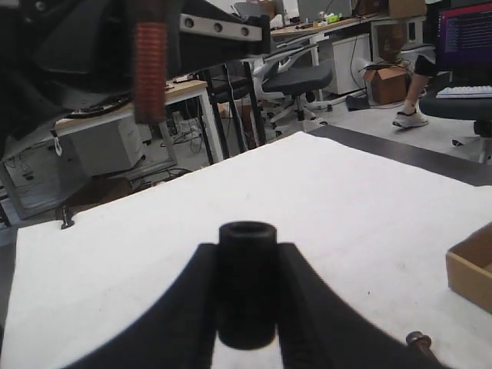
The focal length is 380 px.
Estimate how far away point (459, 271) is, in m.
0.337
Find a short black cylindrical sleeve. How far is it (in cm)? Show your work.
Pixel: (247, 285)
Opposite edges: (247, 221), (247, 350)
Size in pixels = 350 − 221 = 129 px
Physical size ≈ 3.5 cm
Depth = focal length × physical size ÷ size in pixels = 380 × 3.5 ÷ 129 = 10.3 cm
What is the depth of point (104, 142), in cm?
290.7
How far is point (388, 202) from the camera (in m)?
0.515
